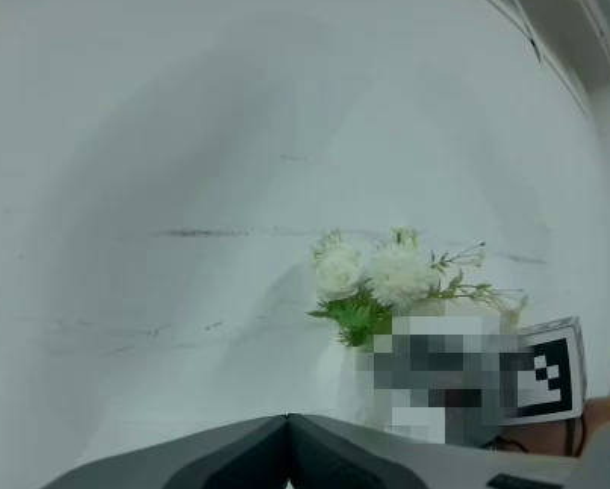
Query: depth of the spot at pixel <285, 242>
[mm] Answer in JSON.
Result: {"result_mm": 342}
Query: How far is the spot at pixel <140, 274> from where the picture was taken in mm? Answer in JSON.
Result: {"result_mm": 281}
Query: Tell me the distance from the camera to the spot at pixel <105, 138>. [mm] Answer in JSON.
Result: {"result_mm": 278}
Query: Compared to the spot at pixel <289, 332>, how much farther from the lens is the spot at pixel <462, 182> in mm? Answer in JSON.
Result: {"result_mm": 126}
Query: Is the camera closer to the spot at pixel <236, 350> than to the spot at pixel <480, 239>? Answer in JSON.
Result: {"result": true}
Query: Please estimate how far the spot at pixel <480, 239> lies from the spot at pixel <285, 242>. [mm] Answer in JSON.
Result: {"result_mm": 453}
